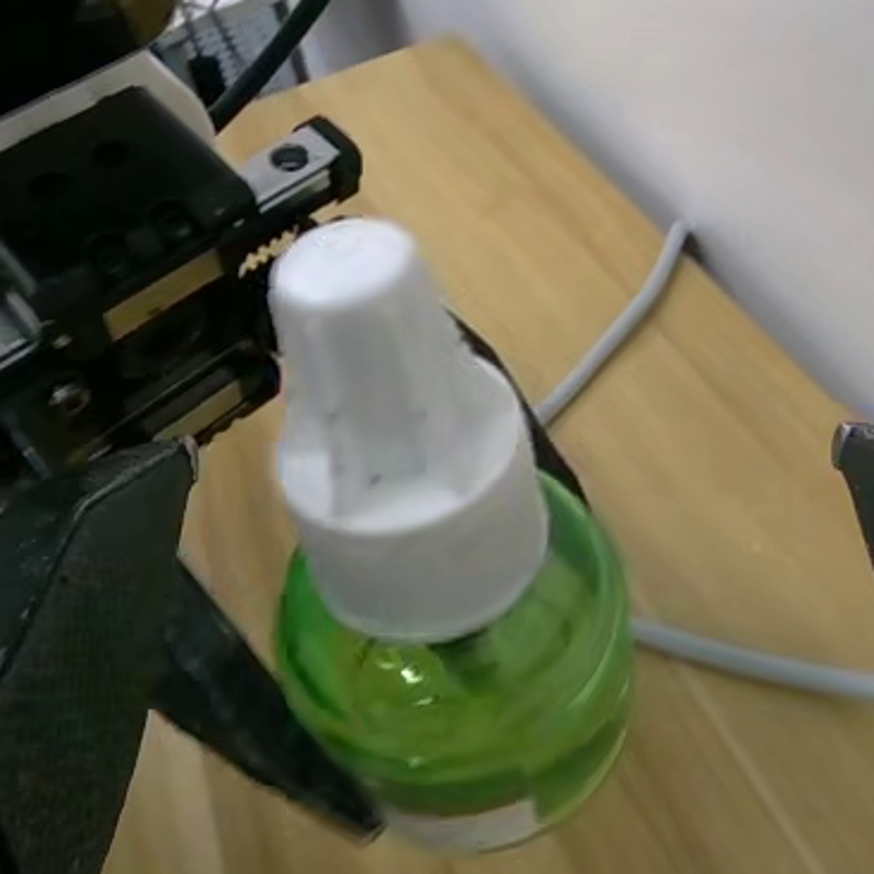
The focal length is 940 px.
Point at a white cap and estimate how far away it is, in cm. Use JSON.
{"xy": [409, 483], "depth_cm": 10.1}
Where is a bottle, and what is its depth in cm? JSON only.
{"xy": [452, 634], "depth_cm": 11.2}
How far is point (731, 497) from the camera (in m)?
0.334
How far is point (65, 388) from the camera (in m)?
0.129
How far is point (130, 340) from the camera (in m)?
0.134
